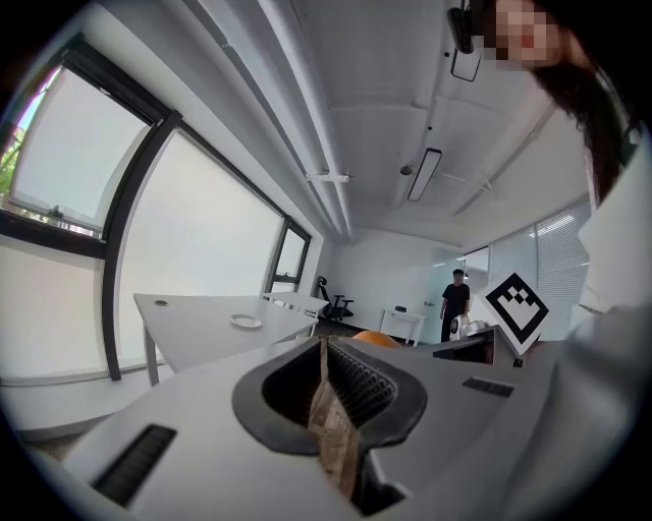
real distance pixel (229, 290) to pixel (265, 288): 0.54 metres.
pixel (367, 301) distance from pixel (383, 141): 3.12 metres.
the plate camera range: 0.66 metres.
